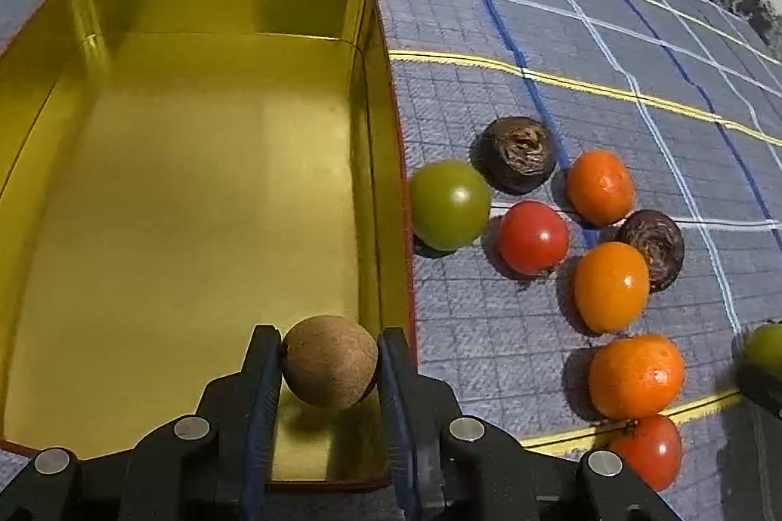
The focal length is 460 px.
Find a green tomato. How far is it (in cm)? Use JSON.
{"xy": [452, 200], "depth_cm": 16.9}
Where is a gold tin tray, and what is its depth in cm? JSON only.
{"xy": [174, 166], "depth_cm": 20.1}
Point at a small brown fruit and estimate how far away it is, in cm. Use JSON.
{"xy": [330, 353], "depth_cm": 10.5}
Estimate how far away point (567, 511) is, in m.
0.060
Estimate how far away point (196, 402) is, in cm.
14.8
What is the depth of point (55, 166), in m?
0.194
